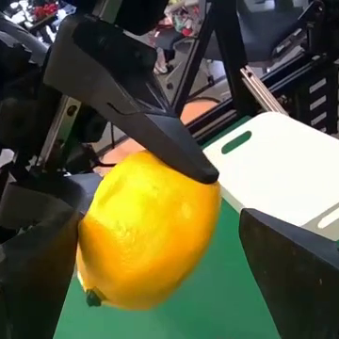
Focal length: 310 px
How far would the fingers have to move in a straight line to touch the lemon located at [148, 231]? 12 mm
